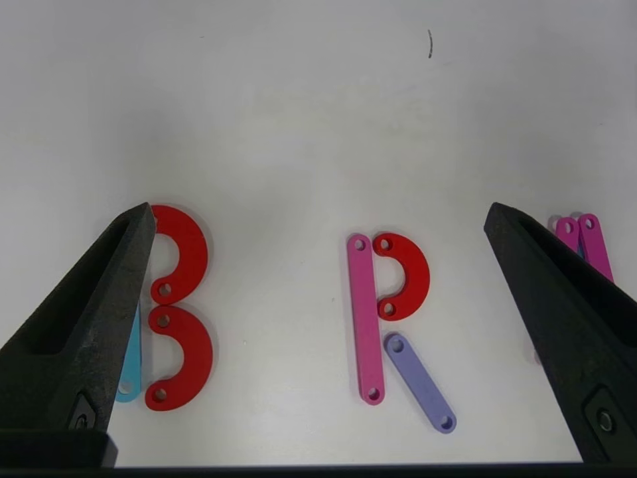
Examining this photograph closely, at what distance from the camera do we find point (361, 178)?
0.353 metres

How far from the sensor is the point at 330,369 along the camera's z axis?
0.328 metres

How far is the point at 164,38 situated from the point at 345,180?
18.2cm

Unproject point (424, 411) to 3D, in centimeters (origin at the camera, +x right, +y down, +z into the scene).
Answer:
(8.2, 13.4, 34.0)

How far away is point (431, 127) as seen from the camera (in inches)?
14.73

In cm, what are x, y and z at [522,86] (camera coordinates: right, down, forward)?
(18.6, -14.0, 40.2)

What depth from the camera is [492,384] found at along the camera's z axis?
35.9 cm

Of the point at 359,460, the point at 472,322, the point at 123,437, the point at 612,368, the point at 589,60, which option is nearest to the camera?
the point at 612,368

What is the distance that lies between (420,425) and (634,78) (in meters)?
0.391

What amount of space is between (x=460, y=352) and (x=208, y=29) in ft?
1.089

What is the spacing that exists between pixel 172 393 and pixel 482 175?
30.6 centimetres

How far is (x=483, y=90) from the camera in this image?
0.391 meters

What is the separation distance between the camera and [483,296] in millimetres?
366

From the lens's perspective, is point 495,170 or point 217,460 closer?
point 217,460

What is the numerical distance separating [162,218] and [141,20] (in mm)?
161

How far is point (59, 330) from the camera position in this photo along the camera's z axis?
7.8 centimetres

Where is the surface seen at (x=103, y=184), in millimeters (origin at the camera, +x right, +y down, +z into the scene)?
(-159, -40, 305)

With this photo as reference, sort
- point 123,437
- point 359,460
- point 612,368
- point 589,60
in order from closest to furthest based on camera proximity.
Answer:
1. point 612,368
2. point 123,437
3. point 359,460
4. point 589,60

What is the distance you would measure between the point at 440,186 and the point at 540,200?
0.096 metres

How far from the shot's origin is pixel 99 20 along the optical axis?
0.319 m

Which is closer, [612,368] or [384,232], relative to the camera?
[612,368]

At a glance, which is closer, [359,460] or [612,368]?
[612,368]

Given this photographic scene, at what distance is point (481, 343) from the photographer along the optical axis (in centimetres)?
36.1
